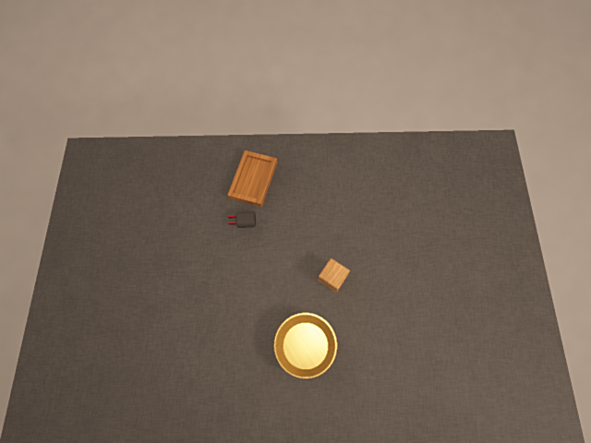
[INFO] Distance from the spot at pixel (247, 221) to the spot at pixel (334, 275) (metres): 0.180 m
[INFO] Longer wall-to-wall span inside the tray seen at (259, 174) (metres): 0.081 m
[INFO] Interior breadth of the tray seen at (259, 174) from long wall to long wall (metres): 0.048 m
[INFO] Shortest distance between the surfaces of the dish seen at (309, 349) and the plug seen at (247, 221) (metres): 0.175 m
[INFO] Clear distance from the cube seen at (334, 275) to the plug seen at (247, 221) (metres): 0.145 m
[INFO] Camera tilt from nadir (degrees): 20 degrees
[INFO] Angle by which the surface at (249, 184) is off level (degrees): 0 degrees
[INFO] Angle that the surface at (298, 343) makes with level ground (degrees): 0 degrees
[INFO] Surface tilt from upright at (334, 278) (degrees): 89 degrees
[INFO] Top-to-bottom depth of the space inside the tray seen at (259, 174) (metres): 0.008 m
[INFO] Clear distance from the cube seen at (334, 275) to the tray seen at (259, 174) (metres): 0.161 m
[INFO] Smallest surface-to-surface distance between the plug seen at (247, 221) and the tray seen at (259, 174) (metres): 0.016 m
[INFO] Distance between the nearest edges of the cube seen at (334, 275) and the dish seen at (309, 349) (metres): 0.053 m
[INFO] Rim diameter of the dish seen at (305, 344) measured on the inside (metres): 0.093 m
